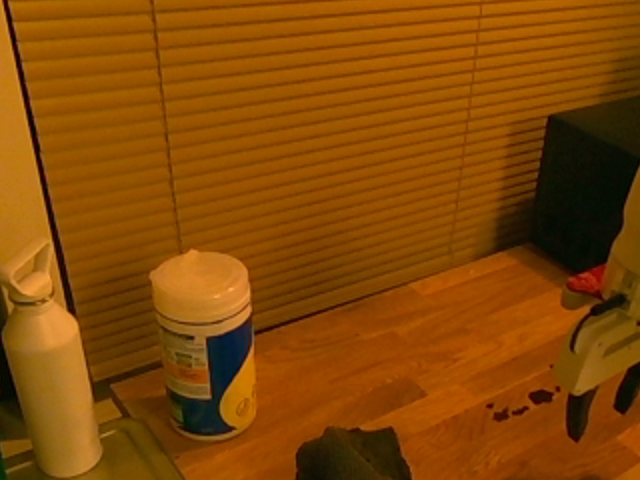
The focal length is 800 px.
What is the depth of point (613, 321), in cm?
77.8
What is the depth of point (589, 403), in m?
0.840
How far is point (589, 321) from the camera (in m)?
0.762
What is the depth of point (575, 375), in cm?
78.4
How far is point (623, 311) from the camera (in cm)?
78.6
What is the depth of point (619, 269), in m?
0.777
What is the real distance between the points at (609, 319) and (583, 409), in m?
0.122
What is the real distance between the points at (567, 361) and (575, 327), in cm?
3.6
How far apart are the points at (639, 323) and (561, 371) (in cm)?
9.1
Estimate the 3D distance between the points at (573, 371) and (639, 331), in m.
0.087
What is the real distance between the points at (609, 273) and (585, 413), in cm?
15.7
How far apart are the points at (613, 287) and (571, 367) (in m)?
0.090
